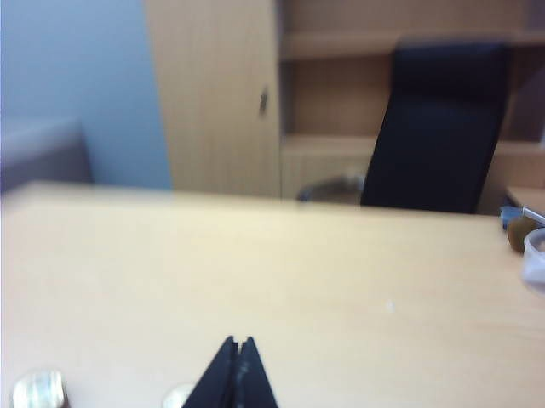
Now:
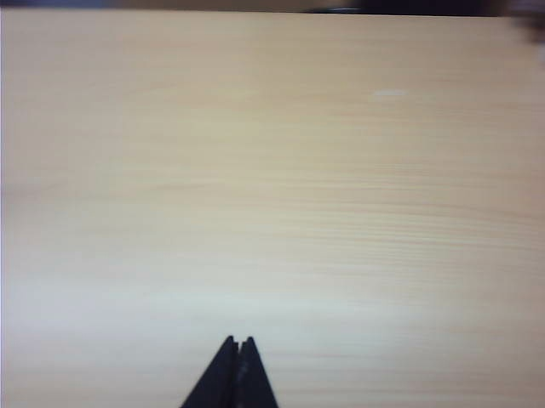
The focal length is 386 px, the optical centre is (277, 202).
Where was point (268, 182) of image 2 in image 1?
[291, 395]
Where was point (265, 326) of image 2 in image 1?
out of view
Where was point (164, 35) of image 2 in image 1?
[218, 226]
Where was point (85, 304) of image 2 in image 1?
out of view
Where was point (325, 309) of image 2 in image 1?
out of view
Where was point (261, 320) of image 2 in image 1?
out of view
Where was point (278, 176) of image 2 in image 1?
[298, 390]
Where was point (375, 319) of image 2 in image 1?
out of view
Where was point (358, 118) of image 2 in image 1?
[363, 330]
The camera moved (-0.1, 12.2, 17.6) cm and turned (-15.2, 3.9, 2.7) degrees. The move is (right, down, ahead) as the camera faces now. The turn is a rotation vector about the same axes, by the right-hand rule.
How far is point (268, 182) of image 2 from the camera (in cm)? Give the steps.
Same point in image 1: (291, 395)
Lens distortion: small
With the camera's turn undone = (291, 395) rotated by (15.2, -3.9, -2.7) degrees = (270, 279)
Parallax in y = 279 - 182 = 97 px
Pixels from centre = 279 - 202 = 77 px
Depth = (focal length * move down - pixels from centre * move ahead) / parallax = (386 * 12.2 - 77 * 17.6) / 97 = (4709.2 - 1355.2) / 97 = 3354 / 97 = 34.6 cm
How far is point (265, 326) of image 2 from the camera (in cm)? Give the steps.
Same point in image 1: out of view, so can't triangulate
Depth: about 23.4 cm
